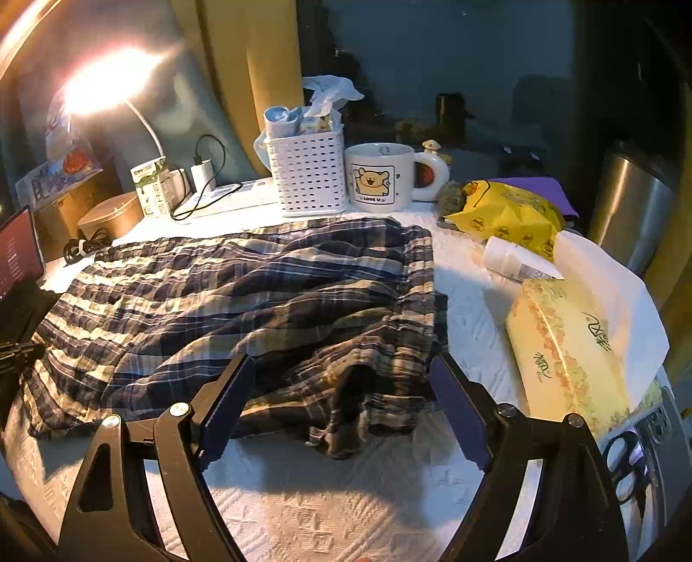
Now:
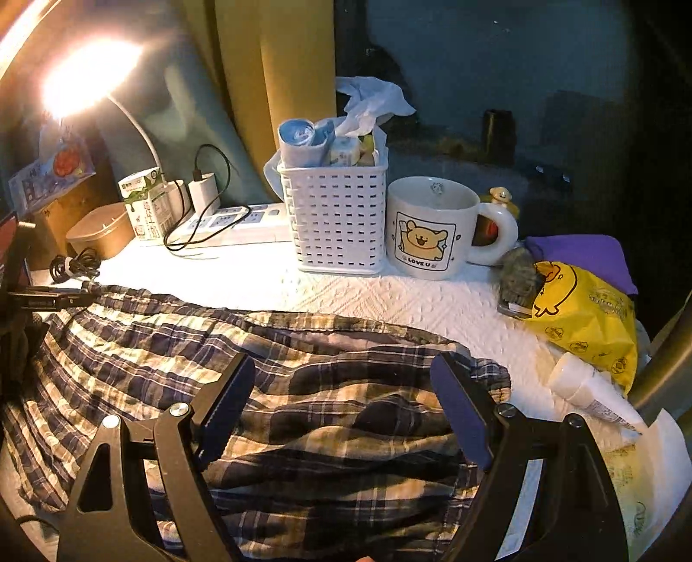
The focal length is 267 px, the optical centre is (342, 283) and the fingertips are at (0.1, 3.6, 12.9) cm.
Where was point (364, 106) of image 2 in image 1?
[324, 95]
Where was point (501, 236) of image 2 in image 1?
[436, 177]
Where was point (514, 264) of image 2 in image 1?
[445, 190]
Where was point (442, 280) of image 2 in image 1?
[392, 212]
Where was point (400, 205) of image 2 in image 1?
[353, 159]
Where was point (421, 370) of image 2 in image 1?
[366, 232]
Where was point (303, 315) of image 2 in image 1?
[287, 224]
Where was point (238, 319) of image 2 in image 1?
[241, 234]
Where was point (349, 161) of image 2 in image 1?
[313, 130]
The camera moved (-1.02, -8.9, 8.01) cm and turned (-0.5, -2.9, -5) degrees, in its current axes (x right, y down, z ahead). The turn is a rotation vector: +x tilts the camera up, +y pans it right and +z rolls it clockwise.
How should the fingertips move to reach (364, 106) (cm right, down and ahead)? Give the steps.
Match in image 1: (324, 95)
Lens distortion: too large to triangulate
Depth by eye ≈ 24.2 cm
Right of the camera ≈ 2.4 cm
Down from the camera ≈ -19.2 cm
Offset = (right, down, depth) - fingertips = (2.4, -19.2, 24.2) - (0.1, 3.6, 12.9) = (2.3, -22.8, 11.3) cm
Is that point where the fingertips would close? no
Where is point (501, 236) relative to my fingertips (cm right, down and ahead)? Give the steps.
Match in image 1: (436, 177)
Lens distortion: too large to triangulate
Depth by eye ≈ 24.4 cm
Right of the camera ≈ 16.9 cm
Down from the camera ≈ -4.9 cm
Offset = (right, down, depth) - fingertips = (16.9, -4.9, 24.4) - (0.1, 3.6, 12.9) = (16.8, -8.5, 11.5) cm
Is that point where the fingertips would close? no
